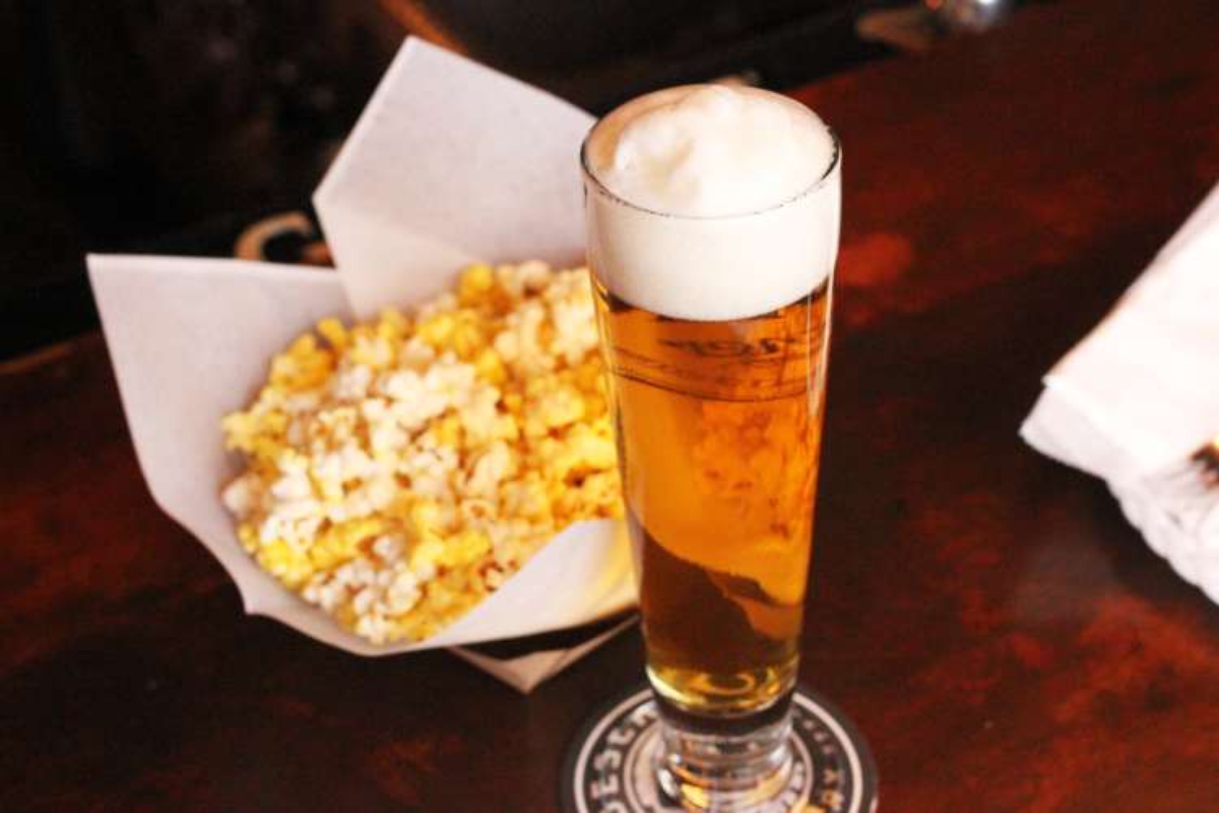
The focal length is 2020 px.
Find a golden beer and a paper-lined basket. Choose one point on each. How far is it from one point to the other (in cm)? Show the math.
Golden beer: pixel (719, 407), depth ≈ 54.8 cm
Paper-lined basket: pixel (397, 254), depth ≈ 72.9 cm
Gap in the image plane ≈ 12.0 cm
Depth gap = 72.9 - 54.8 = 18.1 cm
Distance = √(gap in the image plane² + depth gap²) = √(12.0² + 18.1²) = 21.7 cm
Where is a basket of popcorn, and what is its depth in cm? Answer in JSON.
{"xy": [397, 387], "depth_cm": 65.3}
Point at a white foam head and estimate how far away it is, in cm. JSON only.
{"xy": [711, 202], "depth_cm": 52.1}
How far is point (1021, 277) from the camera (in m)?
0.793
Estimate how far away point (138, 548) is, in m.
0.705
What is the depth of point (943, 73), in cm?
94.1
